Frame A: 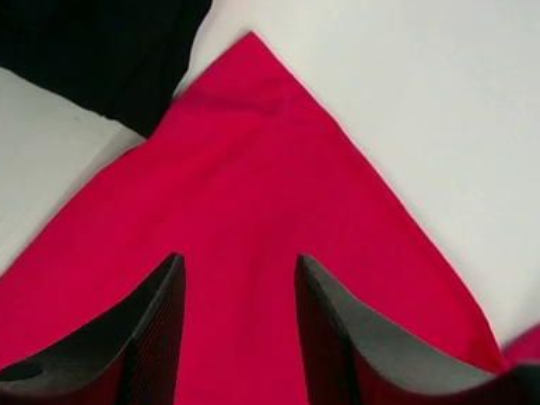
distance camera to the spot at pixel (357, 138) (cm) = 50
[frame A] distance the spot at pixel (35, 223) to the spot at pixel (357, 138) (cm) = 28
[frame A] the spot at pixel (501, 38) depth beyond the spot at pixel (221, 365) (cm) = 12
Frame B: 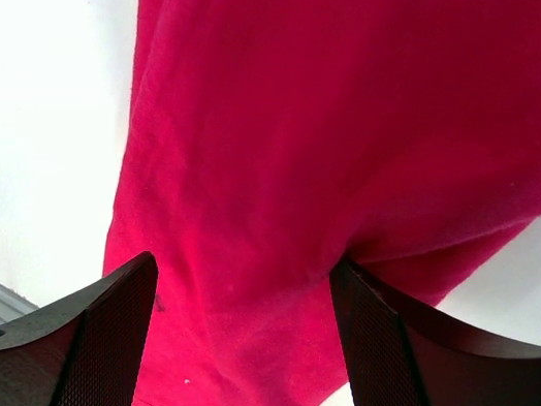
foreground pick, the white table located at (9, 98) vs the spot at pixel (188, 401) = white table located at (9, 98)
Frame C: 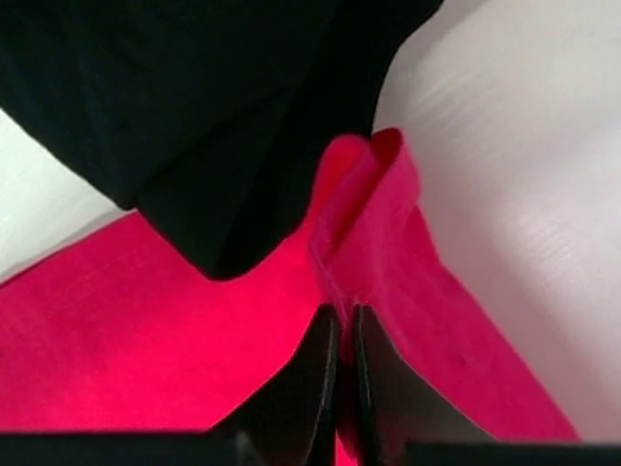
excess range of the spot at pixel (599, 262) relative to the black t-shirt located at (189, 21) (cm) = 8
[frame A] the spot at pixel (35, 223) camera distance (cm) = 39
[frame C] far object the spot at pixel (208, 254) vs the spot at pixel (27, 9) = spot at pixel (208, 254)
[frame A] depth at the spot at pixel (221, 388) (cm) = 45
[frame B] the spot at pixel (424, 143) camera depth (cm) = 11
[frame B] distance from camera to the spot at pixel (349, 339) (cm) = 12
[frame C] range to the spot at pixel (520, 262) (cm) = 25
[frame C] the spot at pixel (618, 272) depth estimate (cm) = 24
